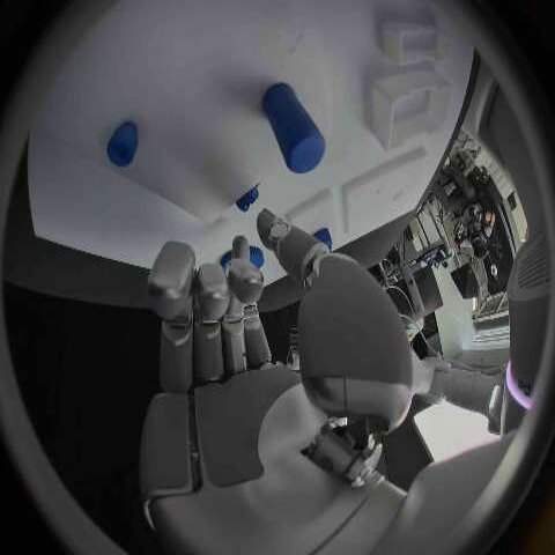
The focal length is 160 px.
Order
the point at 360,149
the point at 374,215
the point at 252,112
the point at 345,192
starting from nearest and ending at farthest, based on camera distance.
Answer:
the point at 252,112 < the point at 360,149 < the point at 345,192 < the point at 374,215

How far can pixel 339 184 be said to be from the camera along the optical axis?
14.1 cm

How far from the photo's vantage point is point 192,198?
9.4 centimetres

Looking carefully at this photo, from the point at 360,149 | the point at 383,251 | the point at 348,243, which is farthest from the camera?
the point at 383,251

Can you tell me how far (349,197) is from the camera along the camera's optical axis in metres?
0.15

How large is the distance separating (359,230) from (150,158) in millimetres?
287

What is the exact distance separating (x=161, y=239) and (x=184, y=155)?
9.3 centimetres

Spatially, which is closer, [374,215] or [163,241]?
[163,241]

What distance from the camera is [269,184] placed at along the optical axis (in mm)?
123

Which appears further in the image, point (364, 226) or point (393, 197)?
point (364, 226)

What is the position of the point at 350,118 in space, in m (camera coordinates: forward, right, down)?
(0.082, 0.056, -0.092)

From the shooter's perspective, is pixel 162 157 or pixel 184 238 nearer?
pixel 162 157

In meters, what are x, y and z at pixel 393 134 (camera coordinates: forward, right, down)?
(0.081, 0.096, -0.090)

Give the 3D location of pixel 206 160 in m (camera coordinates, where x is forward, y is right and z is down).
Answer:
(0.076, -0.039, -0.054)

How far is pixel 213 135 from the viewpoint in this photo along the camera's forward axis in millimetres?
66

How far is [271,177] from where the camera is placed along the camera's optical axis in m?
0.12

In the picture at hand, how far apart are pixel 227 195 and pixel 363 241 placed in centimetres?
30.8

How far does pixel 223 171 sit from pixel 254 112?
0.117 ft

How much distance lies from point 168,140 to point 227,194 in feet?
0.17

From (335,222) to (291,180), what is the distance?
10.3cm

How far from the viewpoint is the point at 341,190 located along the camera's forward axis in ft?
0.49

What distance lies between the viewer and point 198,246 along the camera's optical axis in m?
0.16

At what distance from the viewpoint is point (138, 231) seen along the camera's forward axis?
109 mm
